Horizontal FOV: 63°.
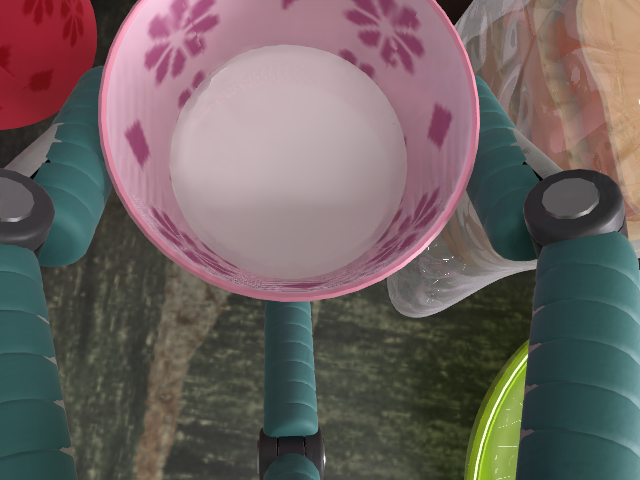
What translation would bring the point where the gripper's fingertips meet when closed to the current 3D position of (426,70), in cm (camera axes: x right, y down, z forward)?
(3.0, -2.4, -1.9)

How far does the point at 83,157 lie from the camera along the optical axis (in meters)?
0.09

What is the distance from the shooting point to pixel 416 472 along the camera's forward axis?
27.5cm

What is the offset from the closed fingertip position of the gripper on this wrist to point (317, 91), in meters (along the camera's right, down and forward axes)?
(0.007, -0.025, 0.002)

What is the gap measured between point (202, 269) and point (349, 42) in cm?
6.8

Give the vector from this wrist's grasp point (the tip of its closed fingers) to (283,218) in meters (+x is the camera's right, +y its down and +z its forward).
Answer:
(-0.001, 0.006, -0.002)

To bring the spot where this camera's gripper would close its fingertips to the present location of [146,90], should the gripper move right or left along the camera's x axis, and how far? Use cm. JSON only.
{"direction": "left", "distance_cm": 2.8}

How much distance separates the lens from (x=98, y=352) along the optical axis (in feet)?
0.88

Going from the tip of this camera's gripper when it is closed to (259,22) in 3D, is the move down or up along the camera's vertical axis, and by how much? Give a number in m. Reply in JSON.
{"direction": "up", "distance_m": 0.039}

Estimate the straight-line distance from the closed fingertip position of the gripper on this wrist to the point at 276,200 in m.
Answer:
0.004

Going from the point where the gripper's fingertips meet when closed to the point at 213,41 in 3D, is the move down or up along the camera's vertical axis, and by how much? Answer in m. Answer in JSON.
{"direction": "up", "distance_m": 0.034}

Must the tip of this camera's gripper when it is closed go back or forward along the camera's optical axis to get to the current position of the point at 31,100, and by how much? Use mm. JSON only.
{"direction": "forward", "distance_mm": 26}

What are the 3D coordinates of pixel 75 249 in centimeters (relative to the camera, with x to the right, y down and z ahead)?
(-3.9, 0.2, 8.3)

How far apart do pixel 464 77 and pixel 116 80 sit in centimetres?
6.4

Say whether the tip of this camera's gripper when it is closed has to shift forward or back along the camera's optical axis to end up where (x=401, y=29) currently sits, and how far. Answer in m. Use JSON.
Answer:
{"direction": "back", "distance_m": 0.020}

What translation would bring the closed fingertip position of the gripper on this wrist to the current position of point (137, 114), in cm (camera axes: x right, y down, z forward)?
(-2.9, -1.4, -2.4)

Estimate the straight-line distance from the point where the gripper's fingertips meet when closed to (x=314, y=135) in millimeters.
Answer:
16

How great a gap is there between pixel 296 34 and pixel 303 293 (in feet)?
0.23

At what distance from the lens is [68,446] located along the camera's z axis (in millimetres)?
62

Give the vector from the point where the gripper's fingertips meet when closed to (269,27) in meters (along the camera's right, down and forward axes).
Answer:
(-0.004, -0.039, -0.006)
